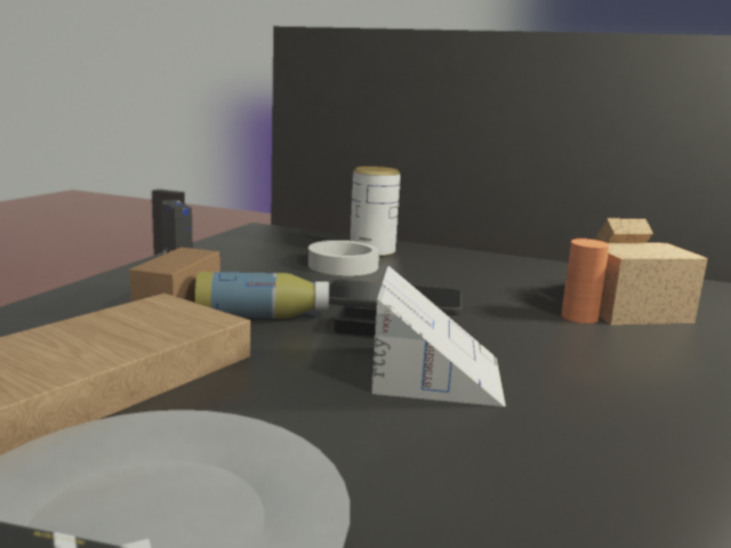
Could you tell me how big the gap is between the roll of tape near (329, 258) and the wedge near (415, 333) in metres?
0.243

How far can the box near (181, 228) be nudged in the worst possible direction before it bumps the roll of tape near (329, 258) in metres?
0.149

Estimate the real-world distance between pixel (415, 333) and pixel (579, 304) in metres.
0.280

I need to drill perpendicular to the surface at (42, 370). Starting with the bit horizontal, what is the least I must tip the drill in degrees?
90

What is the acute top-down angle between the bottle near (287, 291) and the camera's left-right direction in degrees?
6

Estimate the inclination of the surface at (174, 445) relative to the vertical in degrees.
69

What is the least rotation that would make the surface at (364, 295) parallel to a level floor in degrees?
1

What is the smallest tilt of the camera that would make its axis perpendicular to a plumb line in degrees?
16

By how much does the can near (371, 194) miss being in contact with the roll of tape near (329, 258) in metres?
0.013

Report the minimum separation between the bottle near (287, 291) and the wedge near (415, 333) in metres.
0.082

